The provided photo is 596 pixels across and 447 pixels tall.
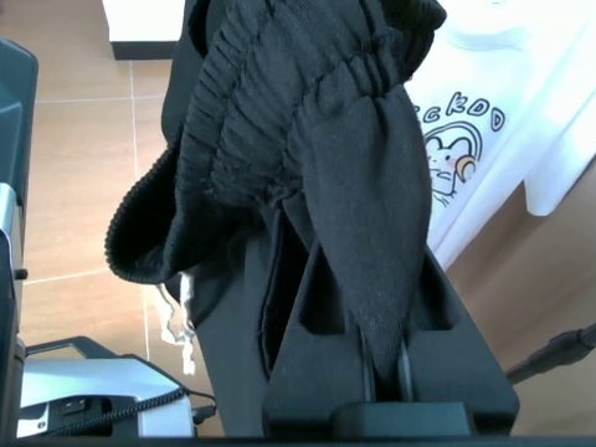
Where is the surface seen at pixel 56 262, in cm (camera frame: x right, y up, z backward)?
(-74.6, -12.1, -130.6)

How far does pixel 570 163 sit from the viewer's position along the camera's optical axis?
0.580 m

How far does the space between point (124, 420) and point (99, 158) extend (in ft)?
3.364

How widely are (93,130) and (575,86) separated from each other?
1629mm

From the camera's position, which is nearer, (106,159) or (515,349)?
(515,349)

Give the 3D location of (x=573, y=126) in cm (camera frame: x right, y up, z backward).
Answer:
(40.0, 14.2, -54.7)

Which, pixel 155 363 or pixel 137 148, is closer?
pixel 155 363

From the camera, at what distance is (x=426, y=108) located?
577 mm

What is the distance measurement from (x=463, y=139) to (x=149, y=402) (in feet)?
2.693

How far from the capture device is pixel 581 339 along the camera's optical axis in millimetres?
407

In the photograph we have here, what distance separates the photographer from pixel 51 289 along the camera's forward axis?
125.7 centimetres

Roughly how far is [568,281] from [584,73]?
16.66 inches

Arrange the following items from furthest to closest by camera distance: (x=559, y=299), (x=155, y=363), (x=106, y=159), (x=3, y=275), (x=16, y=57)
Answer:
(x=106, y=159), (x=155, y=363), (x=559, y=299), (x=16, y=57), (x=3, y=275)

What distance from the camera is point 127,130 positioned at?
166.2 centimetres

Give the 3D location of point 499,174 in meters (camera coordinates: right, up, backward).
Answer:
(0.332, 0.081, -0.633)

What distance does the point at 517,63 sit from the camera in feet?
1.638

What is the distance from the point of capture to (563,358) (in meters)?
0.435

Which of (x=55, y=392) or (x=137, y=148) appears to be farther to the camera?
(x=137, y=148)

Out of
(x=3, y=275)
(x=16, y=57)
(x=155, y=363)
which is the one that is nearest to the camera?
(x=3, y=275)

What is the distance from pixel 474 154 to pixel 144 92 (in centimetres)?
158.2

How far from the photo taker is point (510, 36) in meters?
0.472

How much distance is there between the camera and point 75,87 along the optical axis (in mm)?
1734

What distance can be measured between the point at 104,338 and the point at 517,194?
1145 millimetres
